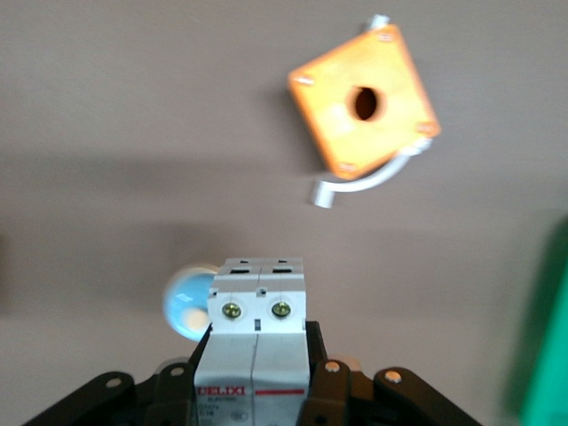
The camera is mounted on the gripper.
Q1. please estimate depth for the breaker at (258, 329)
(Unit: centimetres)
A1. approx. 13.1 centimetres

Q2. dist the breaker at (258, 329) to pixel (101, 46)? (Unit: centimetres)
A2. approx. 26.1 centimetres

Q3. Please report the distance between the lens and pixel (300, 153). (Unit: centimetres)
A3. approx. 29.1 centimetres

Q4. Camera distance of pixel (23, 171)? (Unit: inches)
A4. approx. 11.2 inches

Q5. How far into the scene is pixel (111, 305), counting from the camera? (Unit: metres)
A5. approx. 0.312 metres

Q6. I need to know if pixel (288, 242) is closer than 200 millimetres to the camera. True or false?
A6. false

